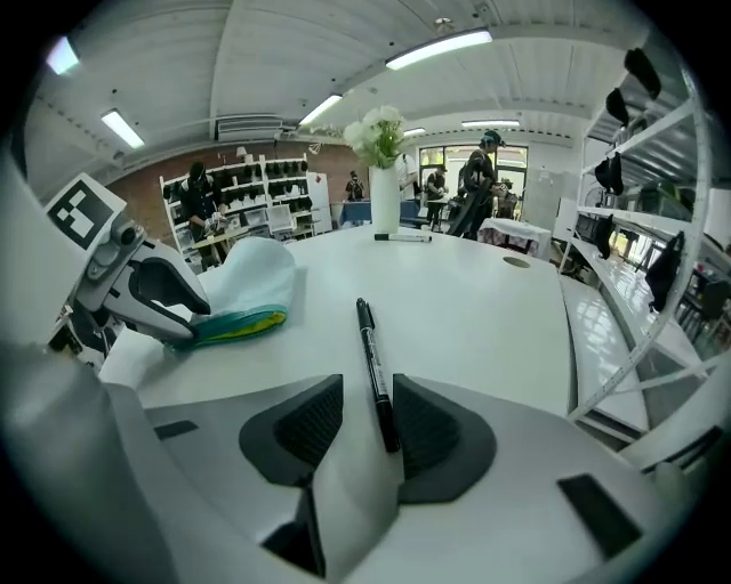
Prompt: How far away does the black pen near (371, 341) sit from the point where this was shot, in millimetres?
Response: 140mm

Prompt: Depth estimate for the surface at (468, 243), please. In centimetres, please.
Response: 39.7cm

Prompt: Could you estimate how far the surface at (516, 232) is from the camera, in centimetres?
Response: 138.9cm

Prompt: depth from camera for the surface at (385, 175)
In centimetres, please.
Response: 36.0cm

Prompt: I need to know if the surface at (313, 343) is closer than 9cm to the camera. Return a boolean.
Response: false

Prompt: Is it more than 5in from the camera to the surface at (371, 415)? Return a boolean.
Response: false

